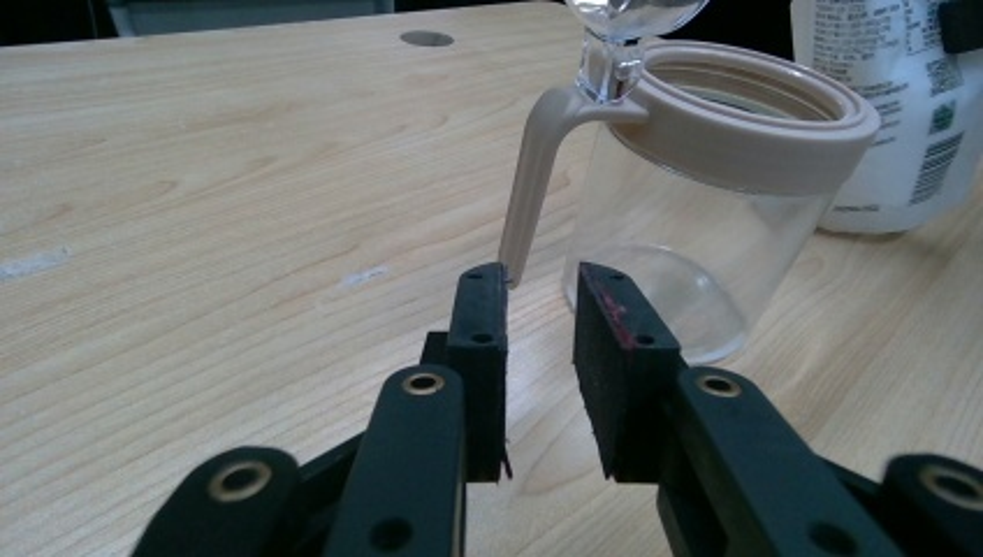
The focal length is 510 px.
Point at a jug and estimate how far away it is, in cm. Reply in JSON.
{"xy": [736, 135], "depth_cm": 12.9}
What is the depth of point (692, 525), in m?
0.065
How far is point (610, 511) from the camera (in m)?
0.143
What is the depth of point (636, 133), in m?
0.144
